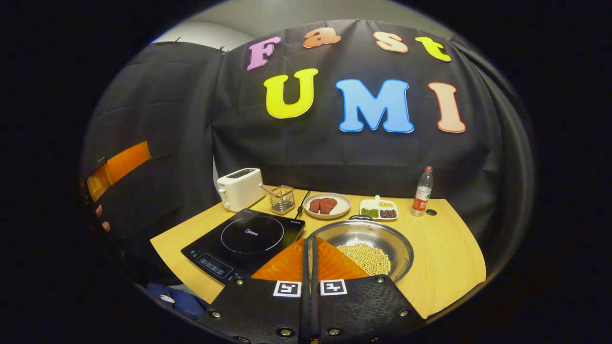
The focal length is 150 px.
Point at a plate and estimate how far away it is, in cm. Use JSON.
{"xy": [341, 209], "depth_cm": 62.1}
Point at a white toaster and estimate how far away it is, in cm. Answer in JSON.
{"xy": [241, 192], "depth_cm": 61.3}
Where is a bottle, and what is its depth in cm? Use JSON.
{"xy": [426, 182], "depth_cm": 45.5}
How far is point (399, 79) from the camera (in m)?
0.50
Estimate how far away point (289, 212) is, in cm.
61.7
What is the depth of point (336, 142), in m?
0.72
